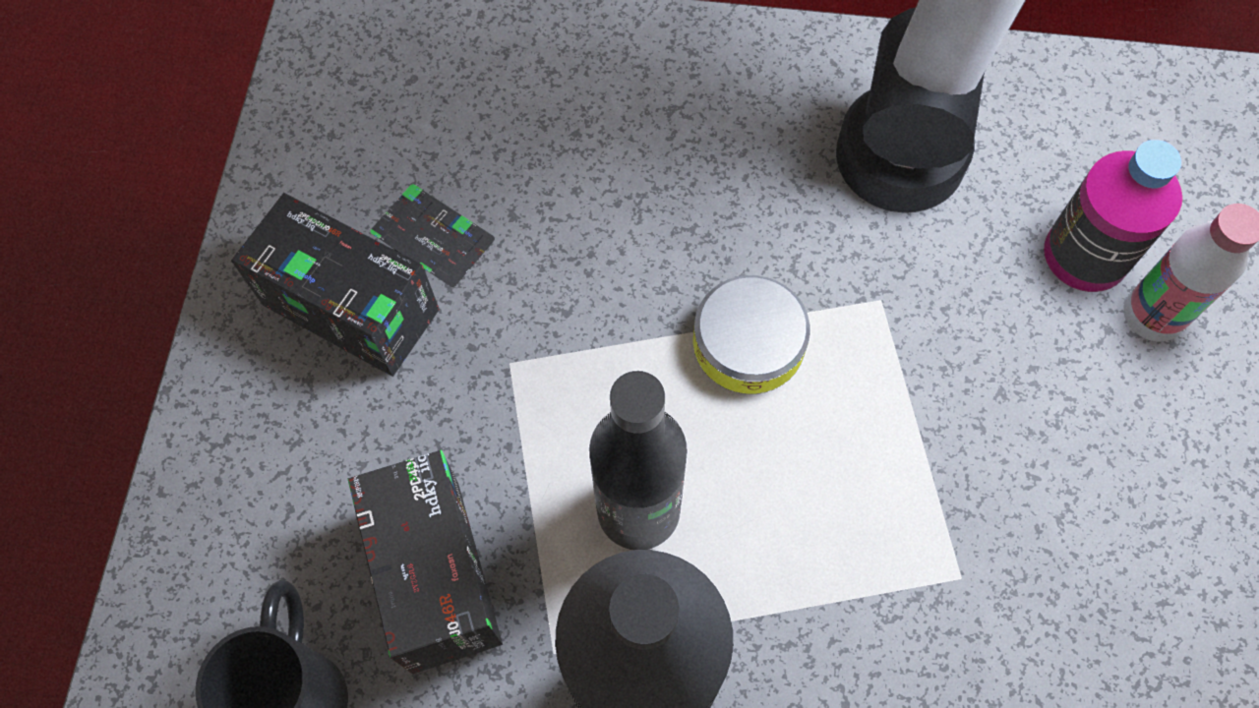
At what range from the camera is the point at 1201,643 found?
80.1 centimetres

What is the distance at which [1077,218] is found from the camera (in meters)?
0.85

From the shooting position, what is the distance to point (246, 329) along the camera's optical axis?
0.90m

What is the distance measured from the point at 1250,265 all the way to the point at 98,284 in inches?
62.73

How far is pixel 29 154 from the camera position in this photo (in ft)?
6.28

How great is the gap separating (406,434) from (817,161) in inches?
15.42

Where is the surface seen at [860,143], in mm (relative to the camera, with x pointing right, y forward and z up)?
(180, 916, 164)

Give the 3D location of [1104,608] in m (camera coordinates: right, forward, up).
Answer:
(0.328, 0.811, -0.176)

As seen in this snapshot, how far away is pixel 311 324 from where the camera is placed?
0.87m

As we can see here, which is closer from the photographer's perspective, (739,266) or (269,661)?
(269,661)

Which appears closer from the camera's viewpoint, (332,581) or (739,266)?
(332,581)

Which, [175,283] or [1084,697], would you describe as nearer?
[1084,697]

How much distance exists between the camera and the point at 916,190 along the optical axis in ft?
2.96

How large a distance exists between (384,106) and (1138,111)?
0.62 meters

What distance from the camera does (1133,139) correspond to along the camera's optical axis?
955 mm

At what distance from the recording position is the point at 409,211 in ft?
3.07

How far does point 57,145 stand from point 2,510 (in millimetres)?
615
